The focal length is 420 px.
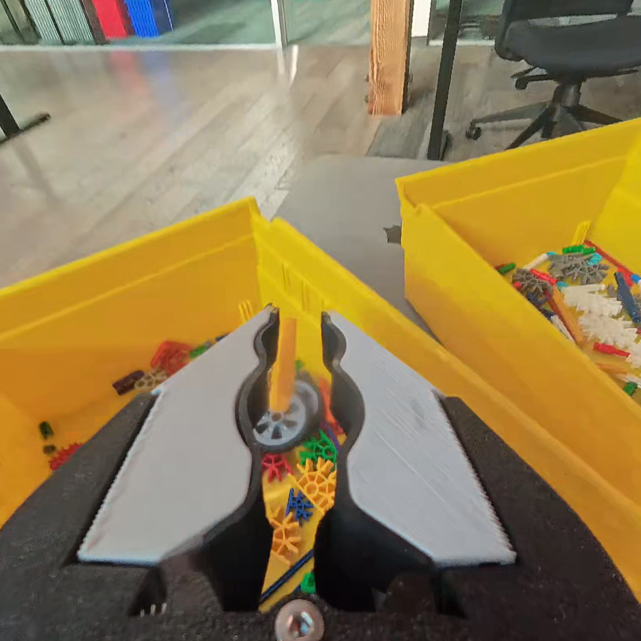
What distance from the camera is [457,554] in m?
0.062

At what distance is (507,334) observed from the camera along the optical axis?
22.8 centimetres

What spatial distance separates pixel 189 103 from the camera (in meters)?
2.867

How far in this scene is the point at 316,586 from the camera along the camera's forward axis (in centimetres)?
19.9

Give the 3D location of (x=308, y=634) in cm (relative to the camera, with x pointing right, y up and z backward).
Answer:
(-0.2, -3.9, -4.9)

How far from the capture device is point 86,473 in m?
0.073

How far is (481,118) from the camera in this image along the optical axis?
7.031 feet

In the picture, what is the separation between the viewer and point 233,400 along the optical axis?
0.302ft

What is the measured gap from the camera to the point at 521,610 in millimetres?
55

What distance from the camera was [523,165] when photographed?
0.330m

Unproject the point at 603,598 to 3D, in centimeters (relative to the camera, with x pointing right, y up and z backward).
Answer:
(3.9, -3.9, -5.7)
